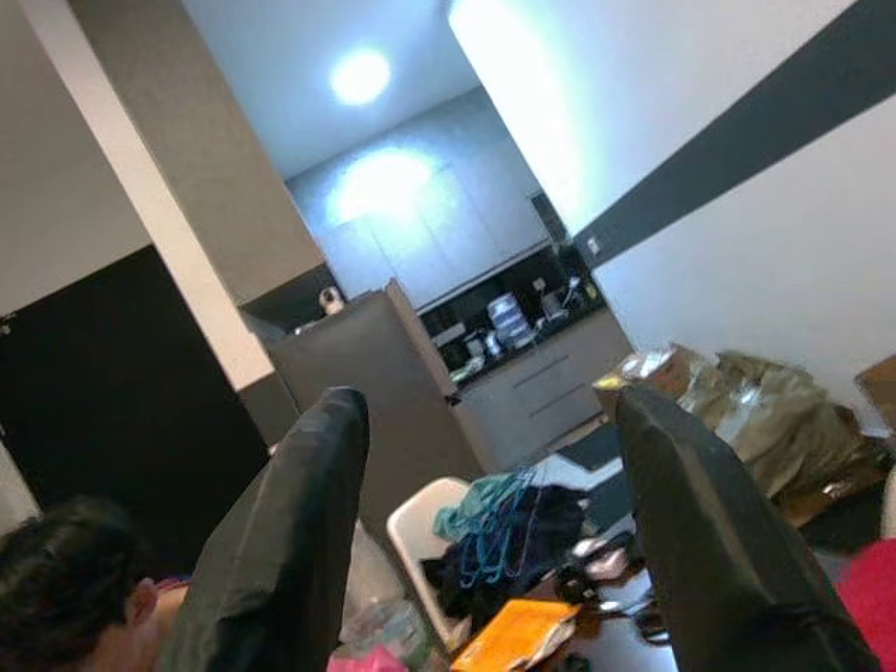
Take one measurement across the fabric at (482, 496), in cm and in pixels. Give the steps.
Actual span ≈ 21.4 cm
Endpoints: (438, 535), (507, 475)
Span in the image = √((507 − 438)² + (535 − 475)²) = 91 px
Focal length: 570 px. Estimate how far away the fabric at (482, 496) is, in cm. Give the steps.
Distance from the camera = focal length × actual span ÷ span in the image = 570 × 21.4 ÷ 91 = 134.0 cm
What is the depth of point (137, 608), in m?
0.714
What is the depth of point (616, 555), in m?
0.677
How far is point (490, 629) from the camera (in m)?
0.694
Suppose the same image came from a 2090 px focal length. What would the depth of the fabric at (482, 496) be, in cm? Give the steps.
Distance from the camera = focal length × actual span ÷ span in the image = 2090 × 21.4 ÷ 91 = 491.5 cm
